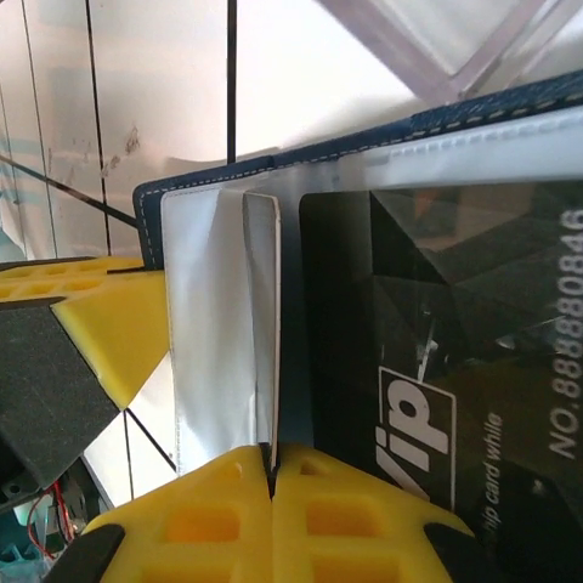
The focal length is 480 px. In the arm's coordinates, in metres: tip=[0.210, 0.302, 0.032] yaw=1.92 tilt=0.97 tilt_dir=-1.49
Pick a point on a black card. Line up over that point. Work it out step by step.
Black card: at (481, 389)
Where the gripper would land: (315, 454)
Error right in the picture: about 0.035 m
Error up in the picture: about 0.028 m
Picture right, in the arm's axes = (cos(yaw), sin(yaw)) = (cos(1.92), sin(1.92)) = (-0.342, 0.940)
Picture up, in the arm's axes = (-sin(yaw), cos(yaw)) = (-0.940, -0.342)
Move = error right * picture right + error up * picture up = 0.035 * (-0.342, 0.940) + 0.028 * (-0.940, -0.342) = (-0.038, 0.023) m
New position = tip + move = (0.210, 0.302) + (-0.038, 0.023) = (0.172, 0.325) m
Distance to move = sqrt((-0.038)^2 + 0.023^2) = 0.044 m
Lined up already (within 0.02 m)? 0.044 >= 0.02, so no
